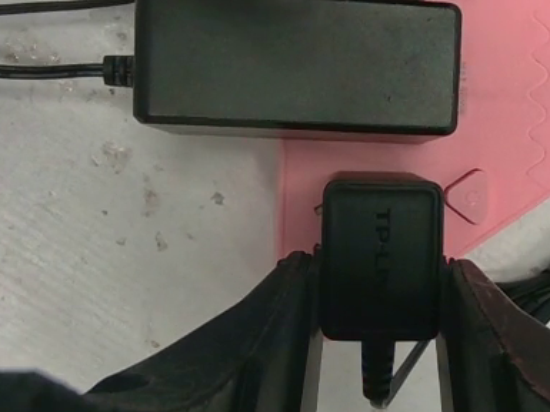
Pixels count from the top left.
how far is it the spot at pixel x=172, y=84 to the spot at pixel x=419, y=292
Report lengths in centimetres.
About 6.9 centimetres apart.
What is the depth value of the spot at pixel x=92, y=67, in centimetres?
19.4 centimetres or so.
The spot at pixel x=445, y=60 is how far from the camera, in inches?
Maybe 5.2 inches.
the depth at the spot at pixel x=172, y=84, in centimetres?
Somewhere near 13.8 centimetres.
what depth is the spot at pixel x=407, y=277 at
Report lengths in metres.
The camera is 0.128 metres from the spot at pixel x=407, y=277.
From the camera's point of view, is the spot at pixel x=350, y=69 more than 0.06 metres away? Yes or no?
yes
